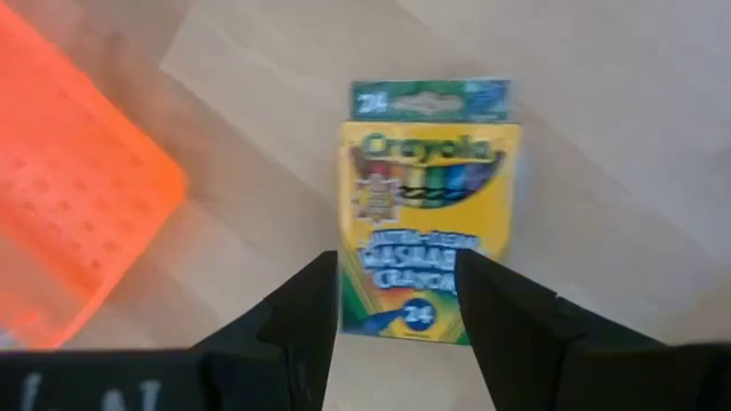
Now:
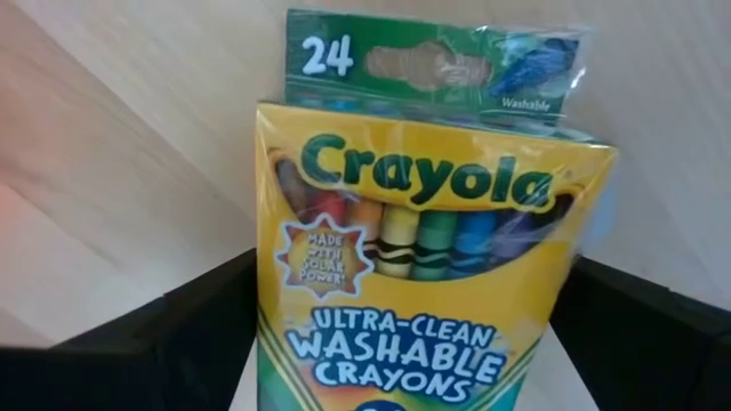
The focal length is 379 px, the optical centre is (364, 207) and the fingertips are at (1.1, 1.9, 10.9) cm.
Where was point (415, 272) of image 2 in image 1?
[426, 203]
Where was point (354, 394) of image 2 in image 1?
[400, 294]
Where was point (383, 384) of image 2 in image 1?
[416, 284]
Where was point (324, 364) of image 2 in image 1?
[380, 272]
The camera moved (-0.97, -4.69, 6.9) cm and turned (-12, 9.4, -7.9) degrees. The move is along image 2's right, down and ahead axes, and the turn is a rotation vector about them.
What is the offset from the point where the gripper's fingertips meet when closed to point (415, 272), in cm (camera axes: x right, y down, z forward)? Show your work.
Match in image 1: (426, 203)
Lens distortion: small
Without the rotation = (426, 203) rotated by (12, -9.4, 7.9) degrees = (369, 127)
Parallax in y = 127 - 272 = -145 px
Pixels from centre = 127 - 207 = -80 px
Depth = (focal length * move down - pixels from centre * move ahead) / parallax = (379 * (-4.69) - (-80) * 6.9) / (-145) = (-1777.51 - (-552)) / (-145) = -1225.51 / (-145) = 8.5 cm
Right of the camera = (x - centre x) * depth / focal length = (415 - 364) * 8.5 / 379 = 1.1 cm
Down from the camera = (y - centre y) * depth / focal length = (272 - 207) * 8.5 / 379 = 1.5 cm
From the fingertips = (right, down, depth) - fingertips = (1.1, 1.5, 8.5) - (1.1, 1.9, 10.9) = (0.0, -0.4, -2.4) cm
Between the fingers? maybe
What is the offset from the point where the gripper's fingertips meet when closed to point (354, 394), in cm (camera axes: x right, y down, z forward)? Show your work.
Match in image 1: (400, 294)
Lens distortion: small
Without the rotation = (400, 294) rotated by (12, -9.4, 7.9) degrees = (331, 213)
Parallax in y = 213 - 394 = -181 px
Pixels from centre = 213 - 207 = 6 px
Depth = (focal length * move down - pixels from centre * move ahead) / parallax = (379 * (-4.69) - 6 * 6.9) / (-181) = (-1777.51 - 41.4) / (-181) = -1818.91 / (-181) = 10.0 cm
Right of the camera = (x - centre x) * depth / focal length = (354 - 364) * 10.0 / 379 = -0.3 cm
Down from the camera = (y - centre y) * depth / focal length = (394 - 207) * 10.0 / 379 = 4.9 cm
From the fingertips = (right, down, depth) - fingertips = (-0.3, 4.9, 10.0) - (1.1, 1.9, 10.9) = (-1.4, 3.0, -0.9) cm
Between the fingers? no
